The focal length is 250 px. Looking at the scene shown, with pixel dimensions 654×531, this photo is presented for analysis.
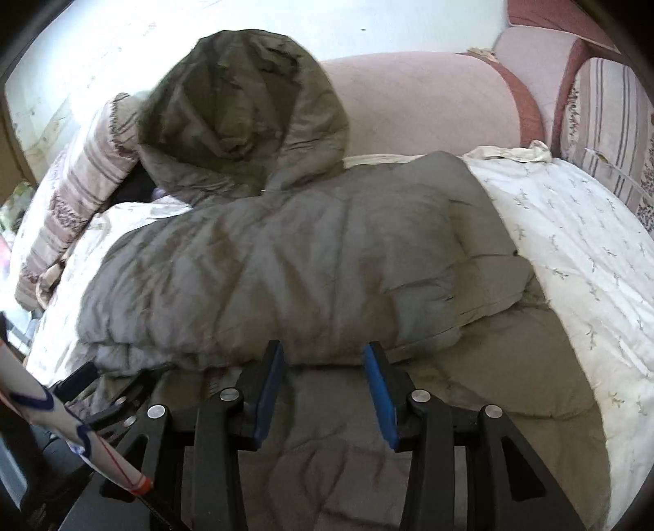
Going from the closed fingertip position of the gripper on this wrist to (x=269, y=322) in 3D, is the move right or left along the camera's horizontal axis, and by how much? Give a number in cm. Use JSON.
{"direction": "left", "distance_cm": 3.3}

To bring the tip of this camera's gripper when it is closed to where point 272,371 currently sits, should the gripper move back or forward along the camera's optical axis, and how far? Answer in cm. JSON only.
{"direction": "back", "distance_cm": 3.8}

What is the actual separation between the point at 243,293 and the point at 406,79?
17.20 inches

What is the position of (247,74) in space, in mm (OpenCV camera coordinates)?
(-92, -252, 217)

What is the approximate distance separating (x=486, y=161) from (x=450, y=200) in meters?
0.264

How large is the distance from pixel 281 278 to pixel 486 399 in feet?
0.487

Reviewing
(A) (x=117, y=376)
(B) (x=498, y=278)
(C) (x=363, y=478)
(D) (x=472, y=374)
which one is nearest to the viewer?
(C) (x=363, y=478)

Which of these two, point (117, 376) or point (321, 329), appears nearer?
point (321, 329)

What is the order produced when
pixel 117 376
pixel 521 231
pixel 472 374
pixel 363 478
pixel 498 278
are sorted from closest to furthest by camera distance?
1. pixel 363 478
2. pixel 472 374
3. pixel 498 278
4. pixel 117 376
5. pixel 521 231

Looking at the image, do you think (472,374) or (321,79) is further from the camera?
(321,79)

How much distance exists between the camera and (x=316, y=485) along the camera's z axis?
4.14 inches

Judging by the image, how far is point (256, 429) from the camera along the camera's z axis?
0.064m

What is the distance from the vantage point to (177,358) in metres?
0.166

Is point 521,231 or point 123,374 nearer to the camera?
point 123,374

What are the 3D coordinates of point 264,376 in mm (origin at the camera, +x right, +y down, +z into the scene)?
(-22, 35, 86)

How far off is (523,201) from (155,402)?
0.461 meters

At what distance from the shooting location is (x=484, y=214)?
17.4cm

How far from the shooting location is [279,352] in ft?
0.342

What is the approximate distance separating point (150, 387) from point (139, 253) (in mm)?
142

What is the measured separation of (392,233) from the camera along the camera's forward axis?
0.150m

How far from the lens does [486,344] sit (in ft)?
0.427

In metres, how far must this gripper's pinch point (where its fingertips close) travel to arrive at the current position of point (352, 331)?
0.020

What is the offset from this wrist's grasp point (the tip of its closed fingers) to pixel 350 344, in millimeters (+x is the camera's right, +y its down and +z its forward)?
(15, -1, 10)

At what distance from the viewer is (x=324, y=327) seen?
5.58 inches

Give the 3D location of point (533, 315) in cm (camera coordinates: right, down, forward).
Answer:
(14.8, 2.4, 12.9)

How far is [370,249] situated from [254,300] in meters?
0.079

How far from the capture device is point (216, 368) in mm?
169
